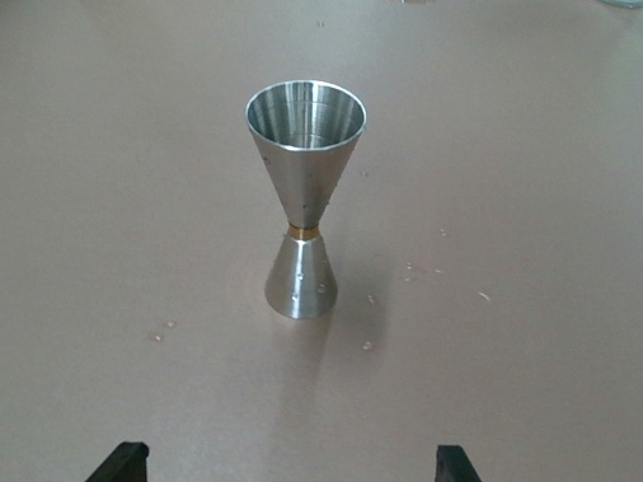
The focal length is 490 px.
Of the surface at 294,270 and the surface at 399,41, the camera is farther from the surface at 399,41.
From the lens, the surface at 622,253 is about 0.314 meters away.
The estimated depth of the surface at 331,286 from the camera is 0.269 meters.
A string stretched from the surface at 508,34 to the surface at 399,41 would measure 0.123 meters.
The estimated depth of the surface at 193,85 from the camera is 0.414 meters.
